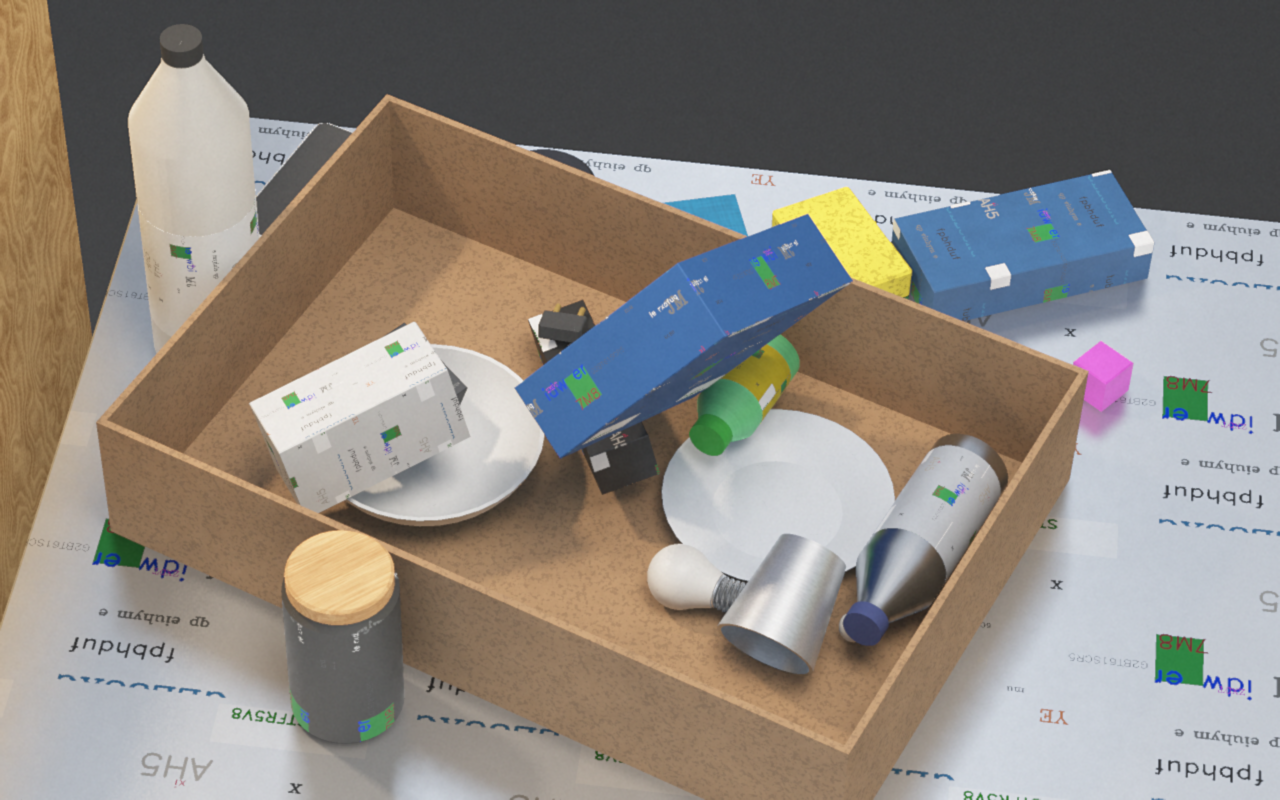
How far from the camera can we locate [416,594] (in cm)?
241.7

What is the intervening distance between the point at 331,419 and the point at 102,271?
1.490 metres

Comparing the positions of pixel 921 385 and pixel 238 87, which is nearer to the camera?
pixel 921 385

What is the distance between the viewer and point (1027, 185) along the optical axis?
403.0cm

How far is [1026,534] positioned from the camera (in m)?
2.549

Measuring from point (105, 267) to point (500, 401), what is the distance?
1.384m

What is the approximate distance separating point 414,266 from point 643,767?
0.524 meters

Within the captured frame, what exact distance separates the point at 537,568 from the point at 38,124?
617 mm

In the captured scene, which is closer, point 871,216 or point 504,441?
point 504,441

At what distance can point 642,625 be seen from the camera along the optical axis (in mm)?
2509

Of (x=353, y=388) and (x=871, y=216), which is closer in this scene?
(x=353, y=388)

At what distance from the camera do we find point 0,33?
268.4cm

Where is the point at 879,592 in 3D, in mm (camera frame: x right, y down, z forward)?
(170, 137, 2454)

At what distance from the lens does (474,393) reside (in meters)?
2.633

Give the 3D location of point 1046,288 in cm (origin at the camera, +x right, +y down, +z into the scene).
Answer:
(32.1, -8.8, 273.2)

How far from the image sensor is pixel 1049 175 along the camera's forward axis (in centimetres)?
404.3

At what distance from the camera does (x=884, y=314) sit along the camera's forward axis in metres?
2.591
